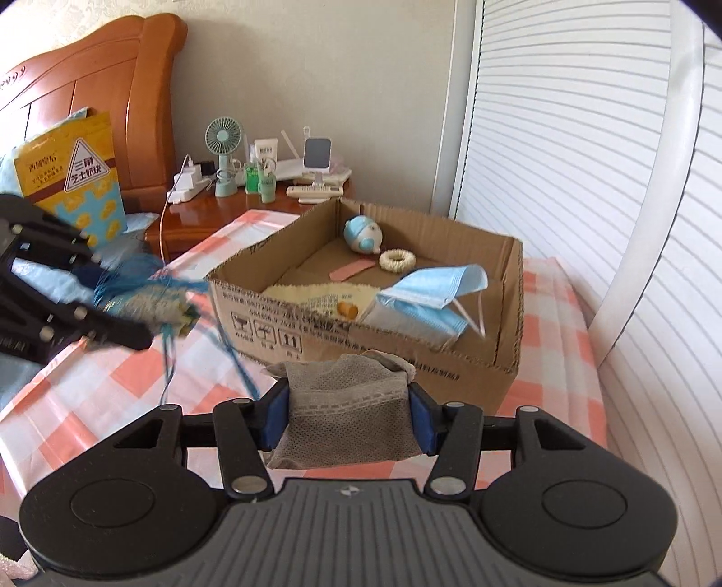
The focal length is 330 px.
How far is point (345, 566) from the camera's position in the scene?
0.037 meters

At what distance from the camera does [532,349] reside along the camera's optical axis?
0.318m

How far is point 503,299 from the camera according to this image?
0.369m

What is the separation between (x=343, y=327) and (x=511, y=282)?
8.56 inches

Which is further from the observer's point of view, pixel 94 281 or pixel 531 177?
pixel 531 177

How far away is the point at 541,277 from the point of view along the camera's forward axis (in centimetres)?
43.5

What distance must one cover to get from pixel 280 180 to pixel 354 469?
0.842 m

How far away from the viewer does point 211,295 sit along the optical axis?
272mm

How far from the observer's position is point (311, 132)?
0.919 metres

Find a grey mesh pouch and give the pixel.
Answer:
(347, 415)

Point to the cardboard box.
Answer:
(407, 356)

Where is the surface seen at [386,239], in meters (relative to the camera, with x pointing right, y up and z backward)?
(0.052, 0.096, -0.452)

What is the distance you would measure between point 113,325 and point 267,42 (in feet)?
3.235

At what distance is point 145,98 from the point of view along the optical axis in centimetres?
64.5

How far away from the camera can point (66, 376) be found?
26.2cm

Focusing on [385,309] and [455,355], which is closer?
[455,355]

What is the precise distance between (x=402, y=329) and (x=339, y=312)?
0.068 meters

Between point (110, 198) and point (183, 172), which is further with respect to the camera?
point (183, 172)

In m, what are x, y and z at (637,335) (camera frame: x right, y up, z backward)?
(0.324, -0.029, -0.273)
